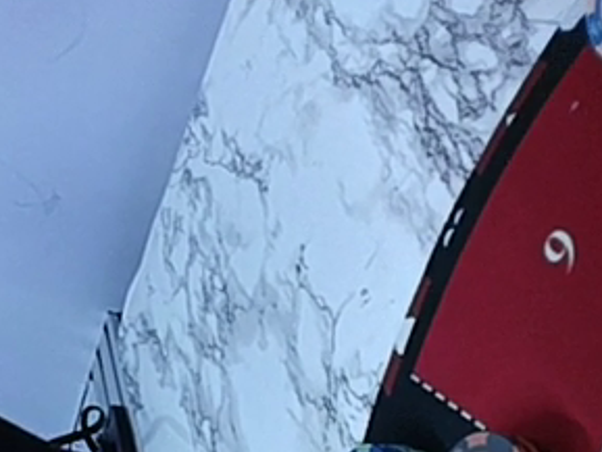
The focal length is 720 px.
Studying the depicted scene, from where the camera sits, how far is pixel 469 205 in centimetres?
24.4

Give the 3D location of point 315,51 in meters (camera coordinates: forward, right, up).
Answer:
(0.383, 0.009, 0.094)

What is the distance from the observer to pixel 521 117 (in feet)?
0.753

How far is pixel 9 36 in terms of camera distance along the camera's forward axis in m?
0.524

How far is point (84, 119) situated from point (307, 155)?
0.283 m

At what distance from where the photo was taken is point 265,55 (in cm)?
44.3

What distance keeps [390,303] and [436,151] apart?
0.199 ft

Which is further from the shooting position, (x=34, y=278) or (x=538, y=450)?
(x=34, y=278)

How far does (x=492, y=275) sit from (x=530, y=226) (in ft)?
0.070

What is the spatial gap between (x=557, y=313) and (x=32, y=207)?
0.506 meters

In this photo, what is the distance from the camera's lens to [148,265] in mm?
573

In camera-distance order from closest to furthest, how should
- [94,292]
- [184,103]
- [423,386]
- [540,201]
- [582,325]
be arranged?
[582,325], [540,201], [423,386], [184,103], [94,292]

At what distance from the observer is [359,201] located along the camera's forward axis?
1.022 feet

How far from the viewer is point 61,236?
2.036 feet

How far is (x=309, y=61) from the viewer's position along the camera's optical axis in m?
0.386

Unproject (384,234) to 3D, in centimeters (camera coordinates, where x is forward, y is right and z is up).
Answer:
(29.0, 3.4, -0.3)

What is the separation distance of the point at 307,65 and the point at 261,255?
107 millimetres

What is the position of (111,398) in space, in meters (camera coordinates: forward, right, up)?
(0.601, -0.166, -0.151)

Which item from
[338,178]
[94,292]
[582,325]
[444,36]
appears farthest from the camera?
[94,292]

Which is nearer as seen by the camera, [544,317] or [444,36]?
[544,317]

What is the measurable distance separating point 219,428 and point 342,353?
123mm

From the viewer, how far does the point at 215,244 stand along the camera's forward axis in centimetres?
45.4

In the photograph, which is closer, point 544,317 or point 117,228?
point 544,317
